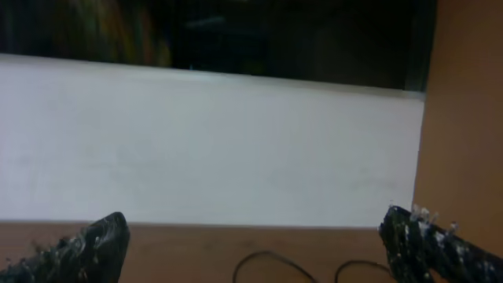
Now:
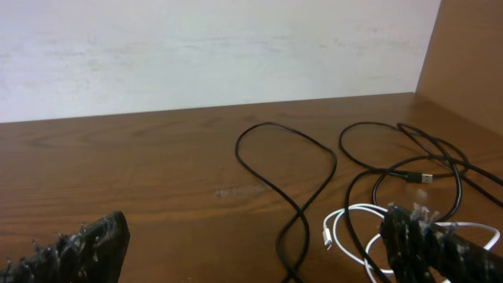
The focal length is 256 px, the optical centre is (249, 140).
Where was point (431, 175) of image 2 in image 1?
out of view
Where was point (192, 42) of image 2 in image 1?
[206, 167]
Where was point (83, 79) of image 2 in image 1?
[103, 187]
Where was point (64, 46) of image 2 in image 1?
[98, 159]
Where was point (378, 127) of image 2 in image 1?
[373, 268]
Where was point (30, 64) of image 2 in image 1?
[63, 170]
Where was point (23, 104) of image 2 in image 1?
[41, 203]
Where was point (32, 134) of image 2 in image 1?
[38, 234]
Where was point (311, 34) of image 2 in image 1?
[310, 171]
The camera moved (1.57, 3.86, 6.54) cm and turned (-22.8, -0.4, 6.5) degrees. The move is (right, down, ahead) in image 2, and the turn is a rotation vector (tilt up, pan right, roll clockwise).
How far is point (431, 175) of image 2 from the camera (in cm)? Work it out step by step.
Same point in image 1: out of view, so can't triangulate
Estimated depth ≈ 37.1 cm
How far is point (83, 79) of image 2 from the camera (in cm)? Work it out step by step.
Same point in image 1: (103, 187)
Lens distortion: small
Without the rotation = (103, 187) rotated by (22.8, 0.4, -6.5) degrees = (107, 100)
Shift in x = 107 - 83 = 24 px
Pixels from centre = 107 - 249 = -142 px
Depth = (focal length × move right - pixels from centre × move ahead) / shift = (256 × 1.57 - (-142) × 6.54) / 24 = (401.92 - (-928.68)) / 24 = 1330.6 / 24 = 55.4 cm
